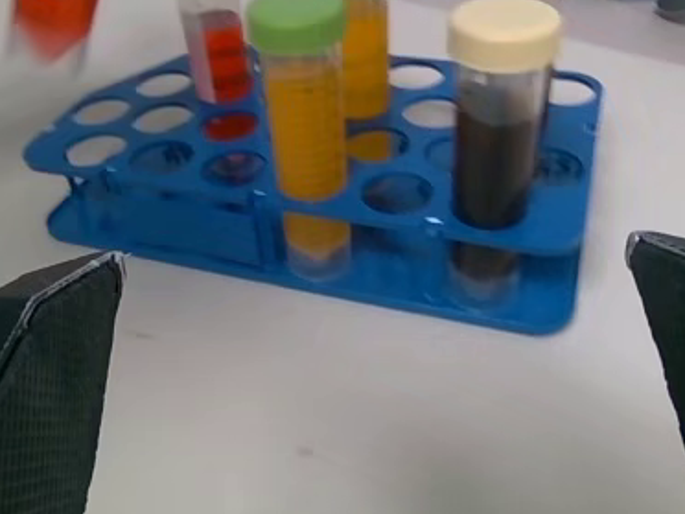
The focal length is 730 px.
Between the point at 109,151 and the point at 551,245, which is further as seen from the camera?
the point at 109,151

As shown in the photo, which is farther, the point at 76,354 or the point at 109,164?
the point at 109,164

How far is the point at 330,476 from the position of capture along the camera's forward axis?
236 mm

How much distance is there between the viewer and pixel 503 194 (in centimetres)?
26.0

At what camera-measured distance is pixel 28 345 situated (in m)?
0.068

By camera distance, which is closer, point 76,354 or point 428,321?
point 76,354

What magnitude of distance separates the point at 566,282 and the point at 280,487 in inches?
5.48

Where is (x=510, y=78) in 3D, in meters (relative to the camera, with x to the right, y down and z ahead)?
(0.052, -0.056, 0.229)

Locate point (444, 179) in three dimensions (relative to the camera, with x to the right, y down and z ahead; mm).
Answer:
(40, -31, 290)

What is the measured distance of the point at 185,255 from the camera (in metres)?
0.318

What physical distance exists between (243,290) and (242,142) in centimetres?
6.5

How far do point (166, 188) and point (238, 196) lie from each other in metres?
0.033

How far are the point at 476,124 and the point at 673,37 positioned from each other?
30.4 cm

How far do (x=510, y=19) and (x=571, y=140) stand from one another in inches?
3.68

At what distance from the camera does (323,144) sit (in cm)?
27.0

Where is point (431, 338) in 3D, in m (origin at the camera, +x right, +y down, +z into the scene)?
(0.034, 0.031, 0.283)

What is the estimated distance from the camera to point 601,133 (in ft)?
1.275

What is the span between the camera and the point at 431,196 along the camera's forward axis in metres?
0.282

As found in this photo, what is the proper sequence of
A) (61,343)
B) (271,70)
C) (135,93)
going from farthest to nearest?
(135,93) → (271,70) → (61,343)

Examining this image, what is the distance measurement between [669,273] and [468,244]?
18.7cm

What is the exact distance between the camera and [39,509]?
0.069m

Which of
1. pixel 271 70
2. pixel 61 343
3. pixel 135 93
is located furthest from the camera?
pixel 135 93

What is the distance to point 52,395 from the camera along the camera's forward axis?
0.238 ft
